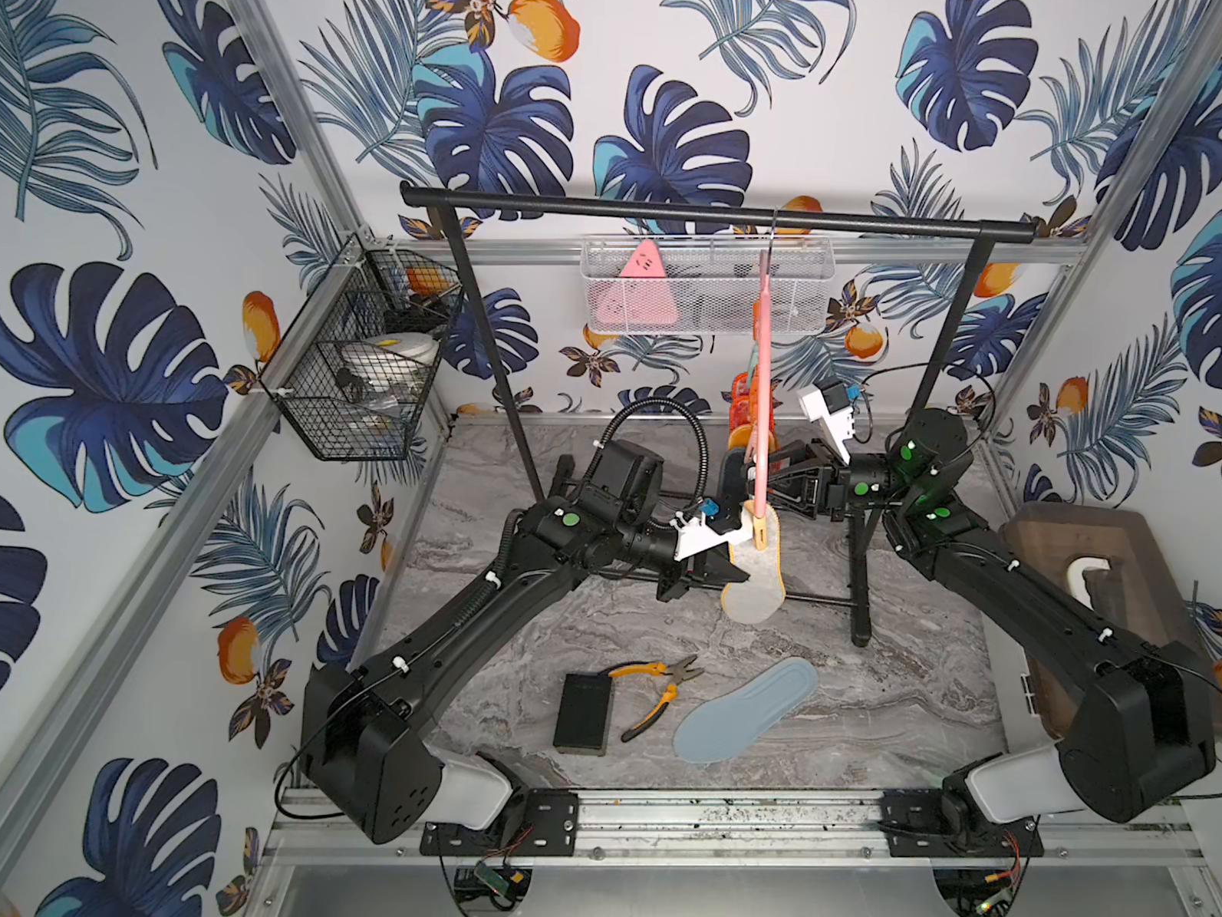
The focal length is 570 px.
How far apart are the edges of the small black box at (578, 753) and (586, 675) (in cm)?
10.4
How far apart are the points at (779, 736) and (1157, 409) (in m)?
0.72
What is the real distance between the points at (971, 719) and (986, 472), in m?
0.52
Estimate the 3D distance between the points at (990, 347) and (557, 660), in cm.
100.4
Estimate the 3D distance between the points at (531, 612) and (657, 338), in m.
0.74
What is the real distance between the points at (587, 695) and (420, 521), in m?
0.52
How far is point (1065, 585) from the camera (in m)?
0.76
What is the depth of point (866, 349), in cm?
114.1
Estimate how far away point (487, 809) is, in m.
0.62
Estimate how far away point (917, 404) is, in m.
0.72
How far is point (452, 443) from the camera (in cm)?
121.9
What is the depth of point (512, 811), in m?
0.66
